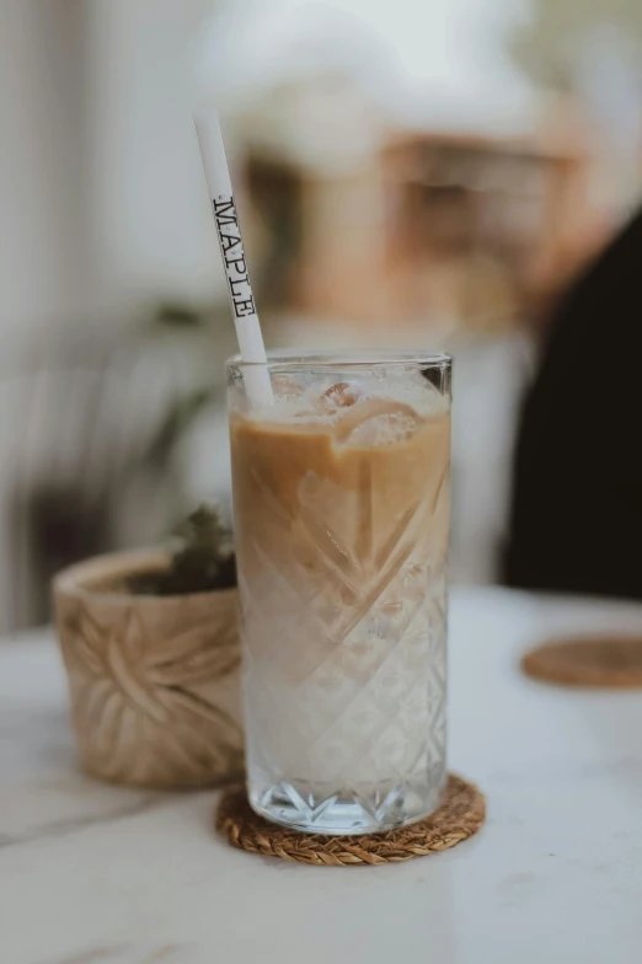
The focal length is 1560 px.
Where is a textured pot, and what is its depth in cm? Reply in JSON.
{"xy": [149, 676], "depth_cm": 55.6}
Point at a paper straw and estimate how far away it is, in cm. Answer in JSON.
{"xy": [233, 256], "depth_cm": 50.1}
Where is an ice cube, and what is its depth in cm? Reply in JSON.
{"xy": [378, 423], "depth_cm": 50.0}
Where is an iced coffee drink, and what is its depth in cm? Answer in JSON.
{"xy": [343, 588], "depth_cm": 50.0}
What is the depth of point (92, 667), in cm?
56.5
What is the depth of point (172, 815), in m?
0.535
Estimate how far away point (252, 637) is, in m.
0.519
